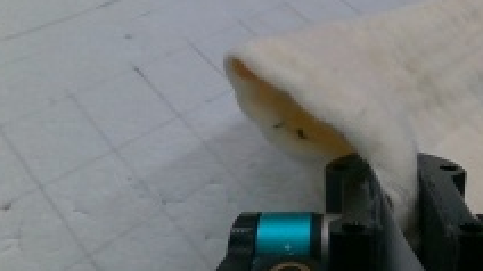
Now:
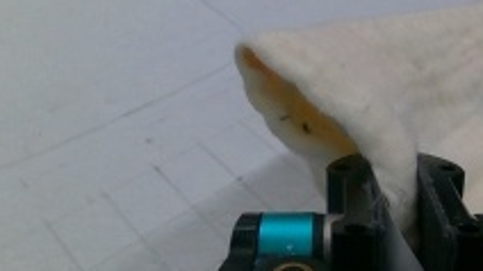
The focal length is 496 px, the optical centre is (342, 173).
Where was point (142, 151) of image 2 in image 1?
[120, 48]
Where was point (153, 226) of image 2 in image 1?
[130, 136]
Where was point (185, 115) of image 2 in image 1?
[174, 10]
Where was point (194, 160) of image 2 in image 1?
[183, 62]
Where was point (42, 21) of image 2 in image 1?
out of view
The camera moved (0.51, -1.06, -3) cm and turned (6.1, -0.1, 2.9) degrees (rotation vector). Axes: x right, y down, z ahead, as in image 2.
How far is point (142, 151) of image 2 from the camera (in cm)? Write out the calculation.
Match in image 1: (120, 48)
Lens distortion: small
Corrected for the turn = (120, 48) rotated by (-6.1, 0.1, -2.9) degrees = (121, 114)
Disparity in y = 114 - 151 = -37 px
Pixels from centre = 114 - 173 = -59 px
Depth = (focal length * move down - pixels from centre * move ahead) / disparity = (496 * (-1.06) - (-59) * (-3)) / (-37) = (-525.76 - 177) / (-37) = -702.76 / (-37) = 19.0 cm
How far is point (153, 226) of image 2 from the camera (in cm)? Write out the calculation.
Match in image 1: (130, 136)
Lens distortion: small
Corrected for the turn = (130, 136) rotated by (-6.1, 0.1, -2.9) degrees = (131, 200)
Disparity in y = 200 - 226 = -26 px
Pixels from centre = 200 - 173 = 27 px
Depth = (focal length * move down - pixels from centre * move ahead) / disparity = (496 * (-1.06) - 27 * (-3)) / (-26) = (-525.76 - (-81)) / (-26) = -444.76 / (-26) = 17.1 cm
